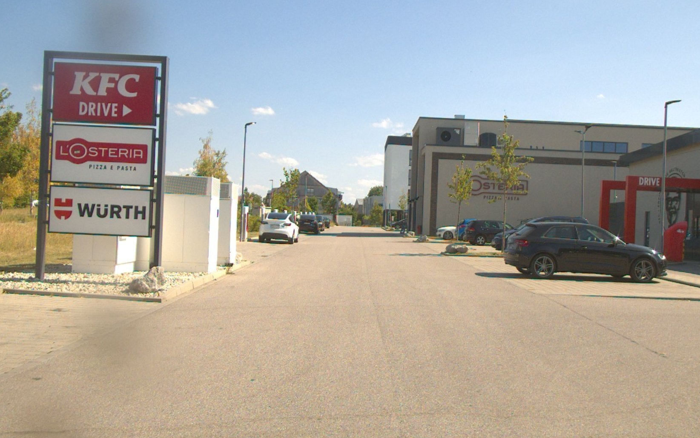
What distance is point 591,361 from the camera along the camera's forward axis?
7.47 meters

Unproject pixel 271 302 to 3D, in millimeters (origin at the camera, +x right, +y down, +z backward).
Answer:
(-1396, 1411, -12217)

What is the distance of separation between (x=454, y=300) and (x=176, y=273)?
7.23 m

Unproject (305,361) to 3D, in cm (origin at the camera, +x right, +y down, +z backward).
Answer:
(-48, 144, -732)

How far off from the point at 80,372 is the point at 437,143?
50902 millimetres

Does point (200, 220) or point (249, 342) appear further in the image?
point (200, 220)

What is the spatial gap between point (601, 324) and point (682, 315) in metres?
2.01

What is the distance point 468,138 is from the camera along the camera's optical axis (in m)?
56.1

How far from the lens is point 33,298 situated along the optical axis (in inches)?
466

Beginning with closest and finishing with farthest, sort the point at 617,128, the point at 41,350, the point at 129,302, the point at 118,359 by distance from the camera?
the point at 118,359, the point at 41,350, the point at 129,302, the point at 617,128

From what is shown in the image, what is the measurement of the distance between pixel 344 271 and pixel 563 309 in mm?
8354

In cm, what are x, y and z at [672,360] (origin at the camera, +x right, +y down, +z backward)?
(362, 151, -765)

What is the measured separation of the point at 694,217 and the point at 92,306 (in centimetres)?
2915

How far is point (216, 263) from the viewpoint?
17.4 m

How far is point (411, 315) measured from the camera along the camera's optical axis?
35.0ft

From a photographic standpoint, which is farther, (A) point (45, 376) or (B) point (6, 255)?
(B) point (6, 255)

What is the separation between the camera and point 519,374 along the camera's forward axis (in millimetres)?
6873

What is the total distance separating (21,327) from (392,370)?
17.7 feet

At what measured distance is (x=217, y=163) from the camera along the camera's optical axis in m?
76.8

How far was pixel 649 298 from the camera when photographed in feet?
44.0

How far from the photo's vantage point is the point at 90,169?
13.6 m

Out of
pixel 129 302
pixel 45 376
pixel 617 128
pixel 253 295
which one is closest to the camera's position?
pixel 45 376

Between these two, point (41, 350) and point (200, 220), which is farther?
point (200, 220)
